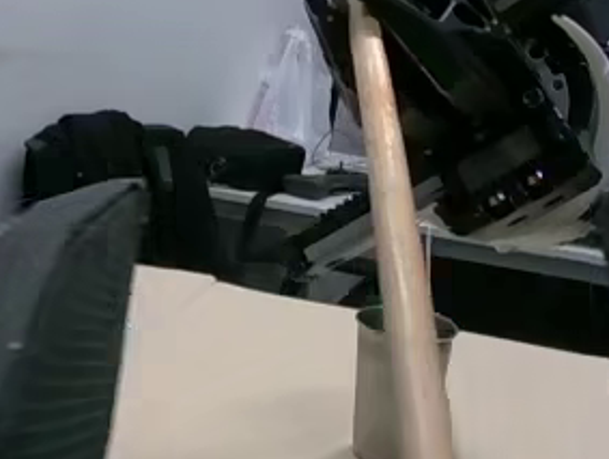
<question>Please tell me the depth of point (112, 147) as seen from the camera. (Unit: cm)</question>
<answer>117.0</answer>
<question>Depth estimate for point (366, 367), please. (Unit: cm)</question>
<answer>52.3</answer>
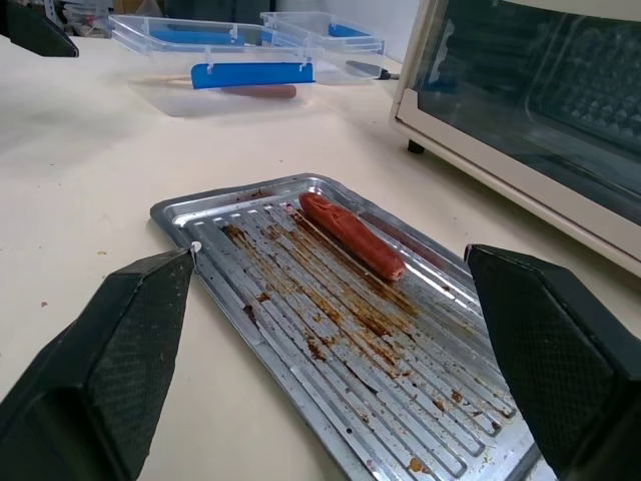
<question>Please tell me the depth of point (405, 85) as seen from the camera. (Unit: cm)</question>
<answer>39.6</answer>
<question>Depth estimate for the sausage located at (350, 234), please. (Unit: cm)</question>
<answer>25.4</answer>
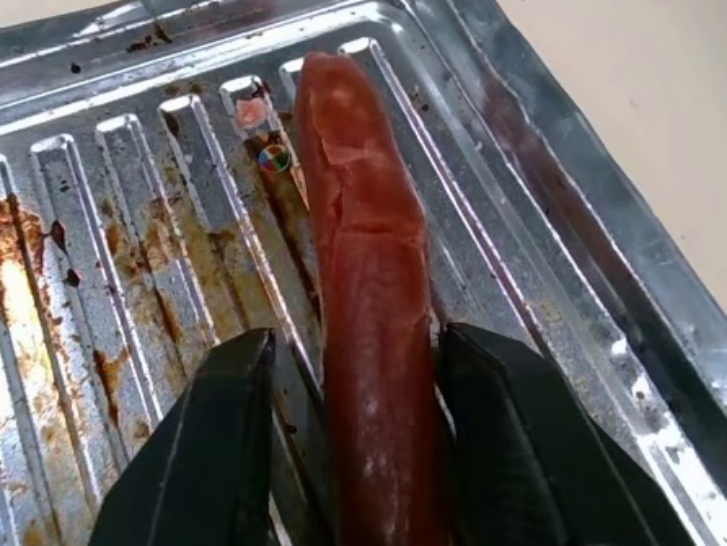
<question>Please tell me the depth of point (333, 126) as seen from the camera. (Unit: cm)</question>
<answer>10.9</answer>
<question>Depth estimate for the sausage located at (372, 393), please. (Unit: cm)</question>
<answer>8.8</answer>
